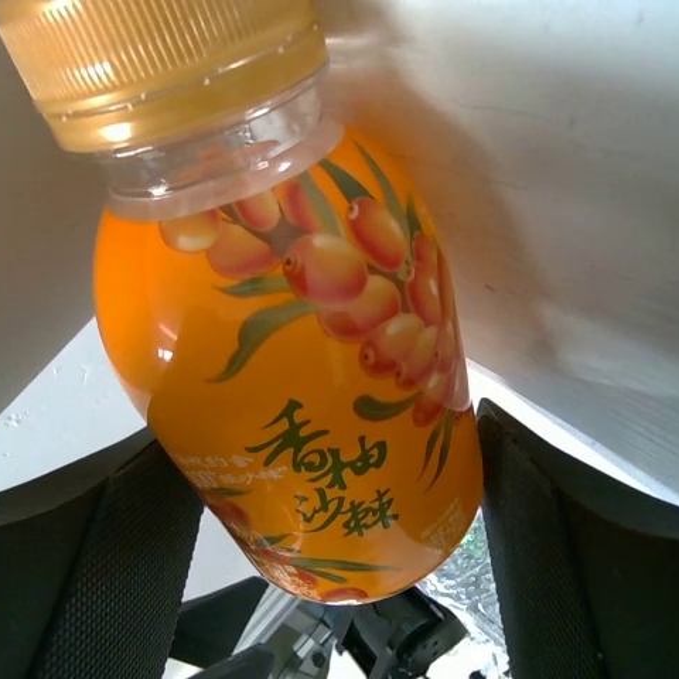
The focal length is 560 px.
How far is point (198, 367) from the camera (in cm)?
8.3
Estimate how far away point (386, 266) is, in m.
0.087
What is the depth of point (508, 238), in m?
0.096
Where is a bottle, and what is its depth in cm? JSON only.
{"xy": [276, 314], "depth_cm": 8.0}
